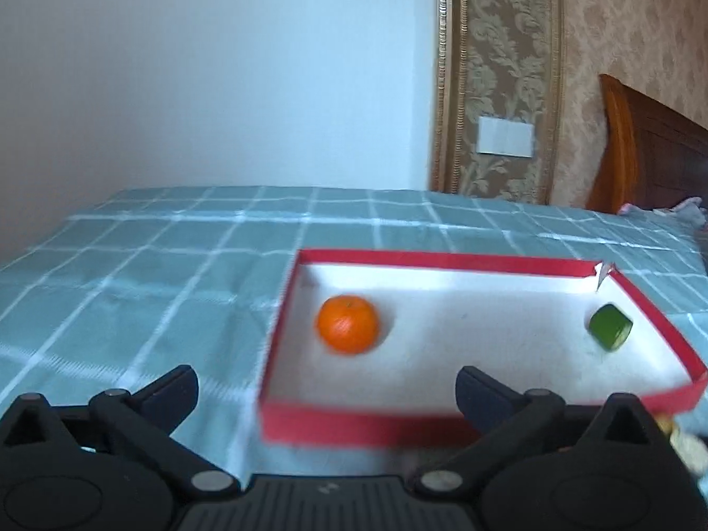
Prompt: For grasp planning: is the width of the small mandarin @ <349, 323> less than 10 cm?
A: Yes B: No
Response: A

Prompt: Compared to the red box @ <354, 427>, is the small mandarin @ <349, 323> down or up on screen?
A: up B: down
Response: A

